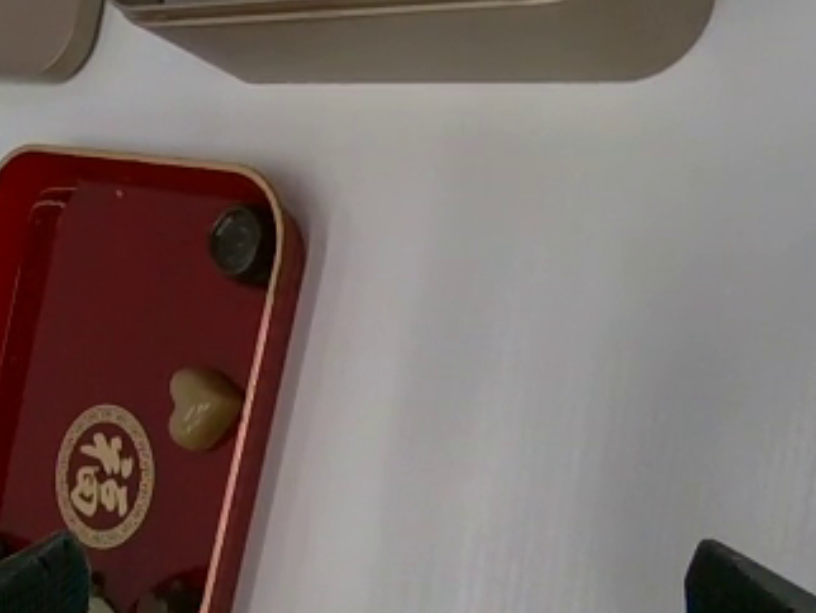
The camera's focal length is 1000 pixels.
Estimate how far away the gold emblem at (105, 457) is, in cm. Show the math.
Actual span ≈ 5.5 cm
Endpoints: (105, 406), (105, 548)
Span in pixels = 548 - 406 = 142 px
Distance = focal length * actual span / span in pixels = 1000 * 5.5 / 142 = 38.7 cm
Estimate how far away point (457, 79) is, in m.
0.30
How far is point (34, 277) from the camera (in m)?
0.41
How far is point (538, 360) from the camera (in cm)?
28.7
